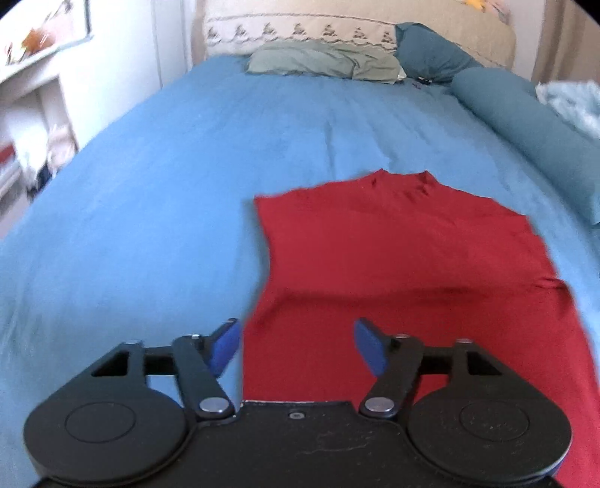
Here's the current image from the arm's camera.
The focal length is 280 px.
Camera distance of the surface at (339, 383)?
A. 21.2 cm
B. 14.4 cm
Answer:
A
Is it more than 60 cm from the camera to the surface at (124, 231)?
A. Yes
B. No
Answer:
B
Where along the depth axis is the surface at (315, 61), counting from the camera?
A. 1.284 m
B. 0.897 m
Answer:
B
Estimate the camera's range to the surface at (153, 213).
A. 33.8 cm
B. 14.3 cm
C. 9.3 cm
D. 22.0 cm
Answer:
A
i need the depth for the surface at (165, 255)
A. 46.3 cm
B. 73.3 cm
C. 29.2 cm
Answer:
C
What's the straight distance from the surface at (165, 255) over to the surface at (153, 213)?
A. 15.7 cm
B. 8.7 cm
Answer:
B
